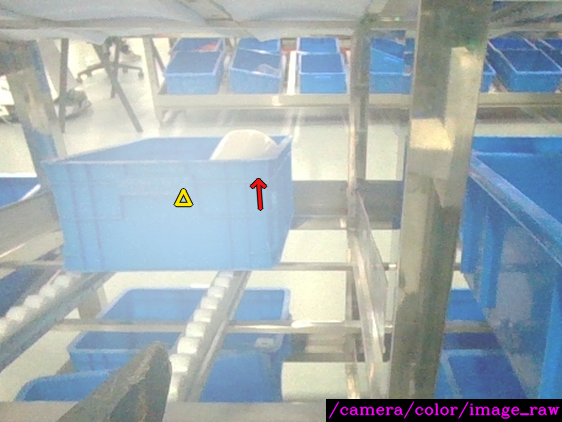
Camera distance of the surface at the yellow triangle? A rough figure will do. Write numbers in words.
seventy centimetres

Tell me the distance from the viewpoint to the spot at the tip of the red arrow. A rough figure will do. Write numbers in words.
seventy centimetres

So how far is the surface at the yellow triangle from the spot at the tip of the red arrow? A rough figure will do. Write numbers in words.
eleven centimetres

